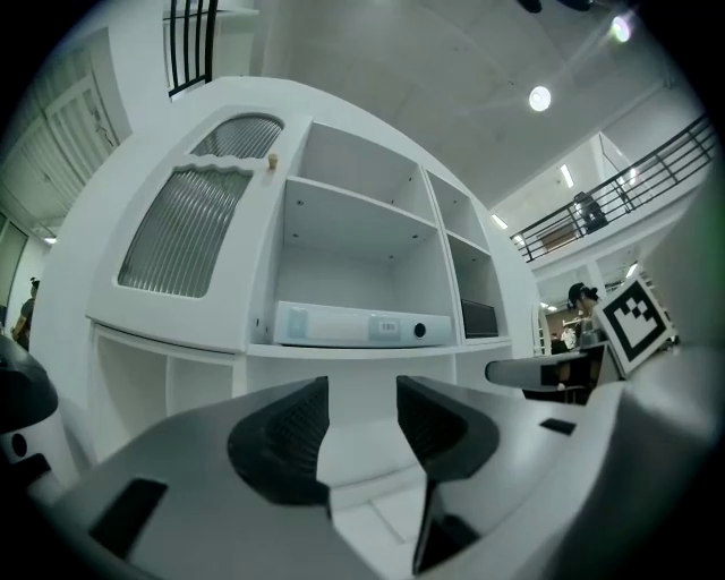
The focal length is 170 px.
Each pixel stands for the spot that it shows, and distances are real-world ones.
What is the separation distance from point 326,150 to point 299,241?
348 millimetres

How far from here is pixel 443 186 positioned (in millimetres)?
603

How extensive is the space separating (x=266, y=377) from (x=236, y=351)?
0.852 feet

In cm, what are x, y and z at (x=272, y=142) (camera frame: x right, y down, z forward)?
(-20.5, -34.6, 29.6)

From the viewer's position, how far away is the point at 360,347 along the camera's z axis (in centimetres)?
25.6

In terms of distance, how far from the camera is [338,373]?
0.457 meters

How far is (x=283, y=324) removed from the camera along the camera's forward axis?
0.217 meters

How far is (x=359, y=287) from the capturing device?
1.832ft

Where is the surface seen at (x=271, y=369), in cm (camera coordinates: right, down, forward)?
(-23.0, 20.2, 38.9)

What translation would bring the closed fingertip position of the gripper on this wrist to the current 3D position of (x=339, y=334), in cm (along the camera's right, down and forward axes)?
(-3.9, 0.9, 13.1)

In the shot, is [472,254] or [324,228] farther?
[472,254]

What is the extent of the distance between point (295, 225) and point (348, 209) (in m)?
0.155

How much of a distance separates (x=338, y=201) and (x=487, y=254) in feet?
1.773

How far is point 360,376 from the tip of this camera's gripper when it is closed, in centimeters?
42.1

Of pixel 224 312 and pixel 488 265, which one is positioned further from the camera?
pixel 488 265

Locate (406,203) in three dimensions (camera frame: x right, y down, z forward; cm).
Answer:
(16.9, -33.2, 59.5)

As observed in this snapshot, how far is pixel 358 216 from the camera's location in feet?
1.313

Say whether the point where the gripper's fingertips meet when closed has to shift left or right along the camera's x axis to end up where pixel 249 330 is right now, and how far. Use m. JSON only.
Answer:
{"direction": "left", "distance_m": 0.152}

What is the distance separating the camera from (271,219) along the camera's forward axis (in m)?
0.249

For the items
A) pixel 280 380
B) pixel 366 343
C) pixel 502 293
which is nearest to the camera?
pixel 366 343

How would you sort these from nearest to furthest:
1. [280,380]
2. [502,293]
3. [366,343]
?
[366,343] → [280,380] → [502,293]

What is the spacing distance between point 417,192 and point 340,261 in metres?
0.361

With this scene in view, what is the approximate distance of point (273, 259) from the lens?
35.0cm

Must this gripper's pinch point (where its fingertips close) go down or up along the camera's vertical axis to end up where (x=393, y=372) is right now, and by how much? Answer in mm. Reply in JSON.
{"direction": "down", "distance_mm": 211}

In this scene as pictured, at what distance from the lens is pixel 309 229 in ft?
1.451

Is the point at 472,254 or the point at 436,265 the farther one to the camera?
the point at 472,254

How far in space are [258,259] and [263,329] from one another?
0.511 feet
